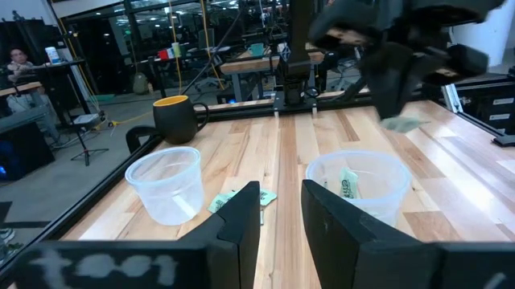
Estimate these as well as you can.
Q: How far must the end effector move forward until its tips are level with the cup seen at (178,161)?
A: 11.2 in more.
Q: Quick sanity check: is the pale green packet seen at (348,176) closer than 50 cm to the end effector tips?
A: yes
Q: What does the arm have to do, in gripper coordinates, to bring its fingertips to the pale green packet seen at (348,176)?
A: It's 3.4 in right, 2.8 in down and 6.3 in forward in the gripper's frame.
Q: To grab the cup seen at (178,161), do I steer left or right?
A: Confirmed: left.
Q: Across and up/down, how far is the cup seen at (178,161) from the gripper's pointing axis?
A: The alignment correction needed for the cup seen at (178,161) in gripper coordinates is 5.5 in left and 4.2 in down.
